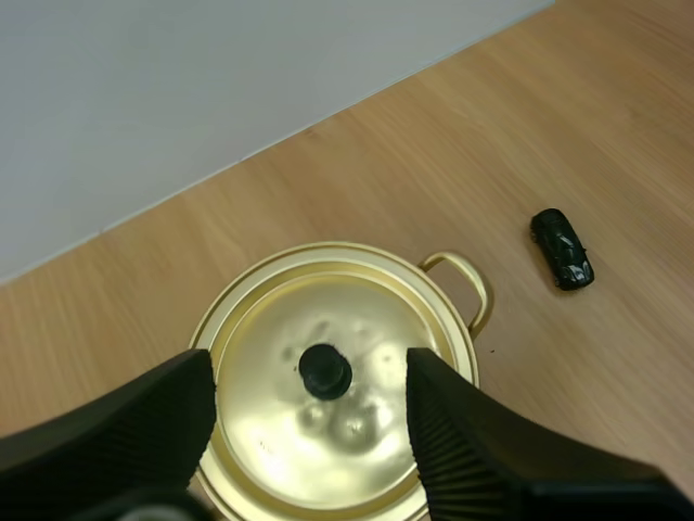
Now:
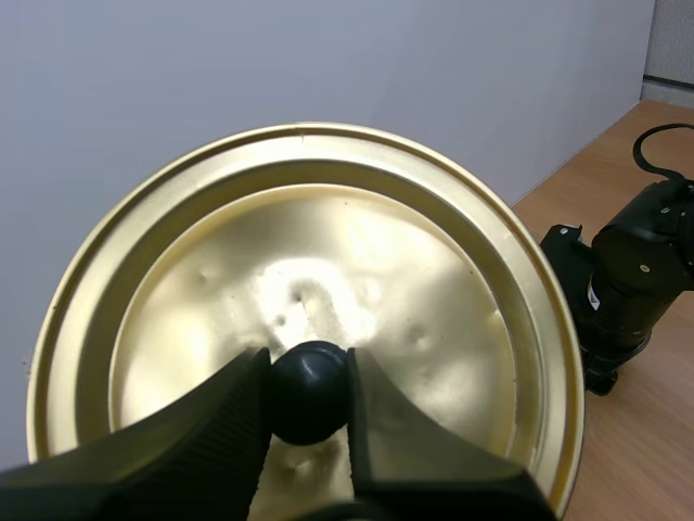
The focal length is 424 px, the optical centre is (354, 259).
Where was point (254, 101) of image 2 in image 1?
out of view
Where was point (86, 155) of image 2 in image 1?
out of view
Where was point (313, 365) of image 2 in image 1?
moved
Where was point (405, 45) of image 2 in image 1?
out of view
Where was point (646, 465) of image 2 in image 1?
[604, 396]
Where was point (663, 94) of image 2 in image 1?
out of view
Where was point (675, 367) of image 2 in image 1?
[660, 278]
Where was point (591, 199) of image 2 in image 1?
[594, 47]
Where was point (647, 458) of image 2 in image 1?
[607, 388]
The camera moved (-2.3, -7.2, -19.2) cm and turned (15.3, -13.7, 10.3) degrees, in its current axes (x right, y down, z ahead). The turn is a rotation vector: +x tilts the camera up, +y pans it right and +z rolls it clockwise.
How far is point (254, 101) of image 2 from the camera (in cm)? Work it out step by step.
In image 1: out of view, so can't triangulate
Depth ~ 35.8 cm
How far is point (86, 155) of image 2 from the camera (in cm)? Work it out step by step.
In image 1: out of view, so can't triangulate
Depth ~ 30.9 cm
